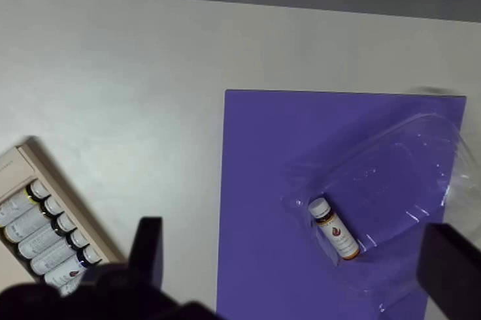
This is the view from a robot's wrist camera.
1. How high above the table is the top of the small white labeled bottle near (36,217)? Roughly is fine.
Around 0.02 m
